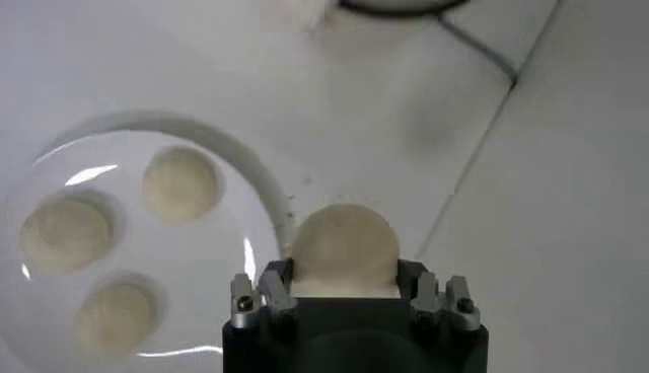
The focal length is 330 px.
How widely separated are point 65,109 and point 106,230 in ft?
0.503

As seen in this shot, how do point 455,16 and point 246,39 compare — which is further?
point 455,16

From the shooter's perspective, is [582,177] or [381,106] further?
[582,177]

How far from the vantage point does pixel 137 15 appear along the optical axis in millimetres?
393

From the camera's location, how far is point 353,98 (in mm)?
469

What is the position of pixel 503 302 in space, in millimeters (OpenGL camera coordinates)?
(313, -204, -588)

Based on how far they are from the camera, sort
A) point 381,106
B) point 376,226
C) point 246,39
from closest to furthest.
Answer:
point 376,226 → point 246,39 → point 381,106

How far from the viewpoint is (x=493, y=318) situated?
589 mm

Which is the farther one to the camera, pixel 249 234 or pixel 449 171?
pixel 449 171

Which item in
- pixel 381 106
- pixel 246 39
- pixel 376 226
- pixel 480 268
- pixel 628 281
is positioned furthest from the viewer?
pixel 628 281

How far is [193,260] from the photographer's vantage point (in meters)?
0.452

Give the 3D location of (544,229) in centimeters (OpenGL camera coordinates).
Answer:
(38.3, -7.4, -58.4)

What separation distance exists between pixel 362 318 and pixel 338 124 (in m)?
0.354

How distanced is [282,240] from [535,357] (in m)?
0.545

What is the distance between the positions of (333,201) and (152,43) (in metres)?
0.307

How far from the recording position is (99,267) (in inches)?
16.82

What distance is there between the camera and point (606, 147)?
588mm

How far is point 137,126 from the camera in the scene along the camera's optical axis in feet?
1.349

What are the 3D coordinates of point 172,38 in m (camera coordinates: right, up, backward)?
(-0.191, 0.184, -0.405)

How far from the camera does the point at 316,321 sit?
14.4cm

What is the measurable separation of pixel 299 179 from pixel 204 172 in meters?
0.127

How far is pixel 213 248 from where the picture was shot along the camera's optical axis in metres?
0.454

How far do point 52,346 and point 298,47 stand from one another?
508 millimetres
